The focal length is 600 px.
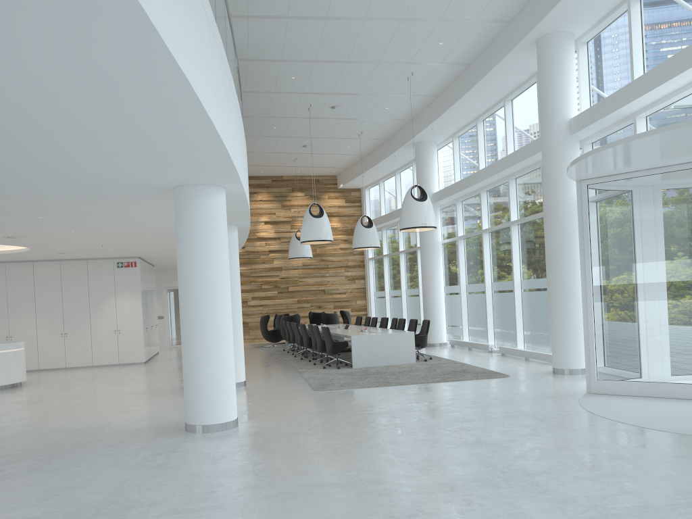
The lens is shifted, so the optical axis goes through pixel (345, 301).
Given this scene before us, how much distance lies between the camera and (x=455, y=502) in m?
4.53

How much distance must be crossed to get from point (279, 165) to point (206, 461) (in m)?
17.8

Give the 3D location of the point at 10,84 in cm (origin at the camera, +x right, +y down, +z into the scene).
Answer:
(-220, -142, 393)

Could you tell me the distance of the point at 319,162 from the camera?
22358 millimetres

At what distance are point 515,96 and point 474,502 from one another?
11716mm

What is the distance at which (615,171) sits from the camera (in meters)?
8.24

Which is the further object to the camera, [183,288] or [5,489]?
[183,288]

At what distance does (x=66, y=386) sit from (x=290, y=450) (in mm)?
8451

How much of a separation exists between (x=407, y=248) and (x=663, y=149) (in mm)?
14621

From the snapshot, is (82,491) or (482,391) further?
(482,391)

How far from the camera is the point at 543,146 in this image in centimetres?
1100

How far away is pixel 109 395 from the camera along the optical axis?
36.7 ft

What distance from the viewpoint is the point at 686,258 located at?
794cm

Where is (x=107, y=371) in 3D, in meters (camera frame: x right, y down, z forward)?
(-6.27, 1.85, 15.73)

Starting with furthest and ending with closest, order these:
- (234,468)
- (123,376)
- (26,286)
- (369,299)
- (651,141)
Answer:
(369,299), (26,286), (123,376), (651,141), (234,468)

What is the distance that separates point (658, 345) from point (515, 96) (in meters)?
7.88

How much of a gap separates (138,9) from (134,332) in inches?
599

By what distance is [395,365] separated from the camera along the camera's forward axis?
13.5m

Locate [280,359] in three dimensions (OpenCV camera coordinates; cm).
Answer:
(-180, 161, 1657)

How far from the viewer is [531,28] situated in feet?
34.9

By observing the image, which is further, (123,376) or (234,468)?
(123,376)

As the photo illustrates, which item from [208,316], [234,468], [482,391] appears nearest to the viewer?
[234,468]

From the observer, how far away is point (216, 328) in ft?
24.6
